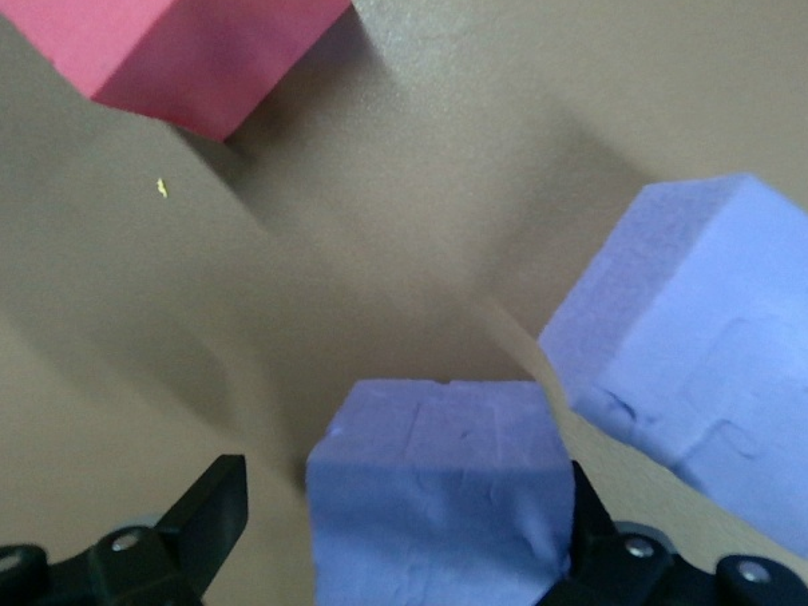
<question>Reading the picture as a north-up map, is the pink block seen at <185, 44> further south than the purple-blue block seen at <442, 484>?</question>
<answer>no</answer>
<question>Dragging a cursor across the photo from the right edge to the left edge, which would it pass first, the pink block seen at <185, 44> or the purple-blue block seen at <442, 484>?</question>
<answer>the purple-blue block</answer>
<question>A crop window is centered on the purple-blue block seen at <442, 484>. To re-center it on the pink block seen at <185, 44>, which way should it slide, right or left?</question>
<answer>left</answer>
